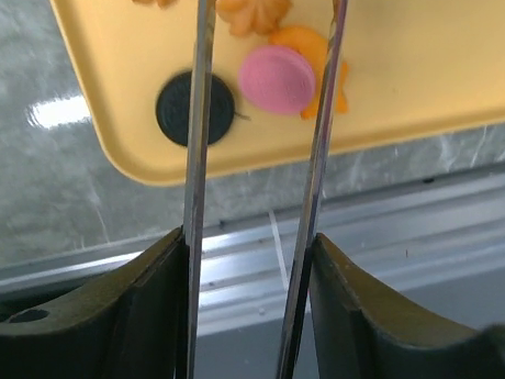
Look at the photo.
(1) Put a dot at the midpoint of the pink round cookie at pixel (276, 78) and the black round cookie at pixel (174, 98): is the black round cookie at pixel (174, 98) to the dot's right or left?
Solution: left
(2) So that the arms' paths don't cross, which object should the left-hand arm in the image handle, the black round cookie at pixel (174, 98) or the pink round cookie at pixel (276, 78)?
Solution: the black round cookie
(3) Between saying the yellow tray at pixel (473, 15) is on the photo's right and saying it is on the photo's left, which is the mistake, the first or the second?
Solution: the second
